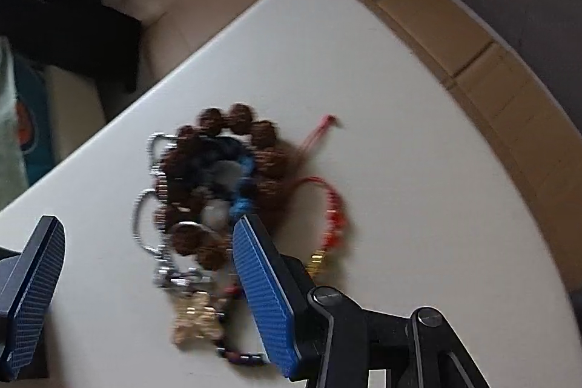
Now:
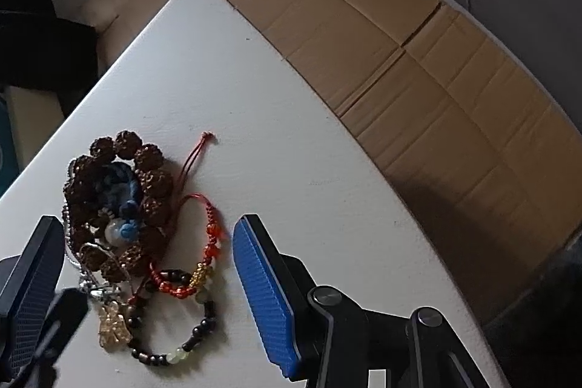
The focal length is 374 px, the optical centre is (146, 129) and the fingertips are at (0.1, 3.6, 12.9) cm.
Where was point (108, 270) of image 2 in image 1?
[207, 254]
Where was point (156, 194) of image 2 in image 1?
[273, 173]
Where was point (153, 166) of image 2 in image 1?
[270, 144]
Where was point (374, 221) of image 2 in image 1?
[493, 213]
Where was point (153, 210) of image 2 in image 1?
[272, 191]
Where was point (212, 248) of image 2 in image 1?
[332, 235]
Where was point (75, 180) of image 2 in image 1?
[177, 151]
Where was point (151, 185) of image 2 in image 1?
[271, 163]
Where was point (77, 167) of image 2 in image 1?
[181, 137]
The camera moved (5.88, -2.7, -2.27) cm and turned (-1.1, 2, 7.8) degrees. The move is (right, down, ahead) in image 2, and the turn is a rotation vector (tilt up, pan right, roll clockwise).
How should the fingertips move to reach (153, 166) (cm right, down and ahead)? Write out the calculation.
In image 1: (270, 144)
Lens distortion: small
Corrected for the turn = (270, 144) rotated by (1.1, -2, -7.8) degrees = (256, 121)
Parallax in x = 256 − 153 = 103 px
Pixels from centre = 256 − 146 = 110 px
Depth = (focal length × move right − pixels from centre × move ahead) / parallax = (374 × 5.88 − 110 × (-2.27)) / 103 = (2199.12 − (-249.7)) / 103 = 2448.82 / 103 = 23.8 cm
Right of the camera = (x − centre x) × depth / focal length = (153 − 146) × 23.8 / 374 = 0.4 cm
Down from the camera = (y − centre y) × depth / focal length = (166 − 129) × 23.8 / 374 = 2.4 cm
From the fingertips = (right, down, depth) − fingertips = (0.4, 2.4, 23.8) − (0.1, 3.6, 12.9) = (0.3, -1.2, 10.9) cm
Would closing now pinch that exact spot? no
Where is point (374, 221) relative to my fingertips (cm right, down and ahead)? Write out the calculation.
In image 1: (493, 213)
Lens distortion: too large to triangulate
Depth ≈ 14.2 cm
Right of the camera ≈ 10.3 cm
Down from the camera ≈ 4.1 cm
From the fingertips = (right, down, depth) − fingertips = (10.3, 4.1, 14.2) − (0.1, 3.6, 12.9) = (10.2, 0.5, 1.3) cm
Would closing now pinch that exact spot? no
